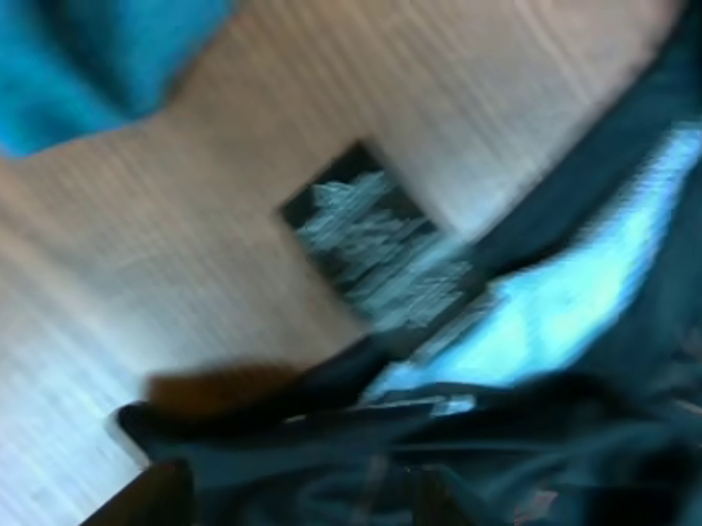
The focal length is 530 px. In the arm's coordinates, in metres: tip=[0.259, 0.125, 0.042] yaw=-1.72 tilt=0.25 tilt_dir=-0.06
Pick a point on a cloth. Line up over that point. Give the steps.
Cloth: pixel (53, 71)
Where the gripper would land: (307, 379)
Offset right in the picture ≈ -0.053 m
Offset up in the picture ≈ 0.075 m
Picture right, in the arm's axes = (cos(yaw), sin(yaw)) = (cos(-1.72), sin(-1.72)) = (-0.149, -0.989)
Picture up, in the arm's axes = (-sin(yaw), cos(yaw)) = (0.989, -0.149)
Move = offset right * picture right + offset up * picture up = -0.053 * (-0.149, -0.989) + 0.075 * (0.989, -0.149) = (0.082, 0.041) m
Target = tip + move = (0.259, 0.125) + (0.082, 0.041) = (0.341, 0.166) m
Length of the move = sqrt(0.082^2 + 0.041^2) = 0.092 m
Already lined up (within 0.02 m)? 0.092 >= 0.02, so no
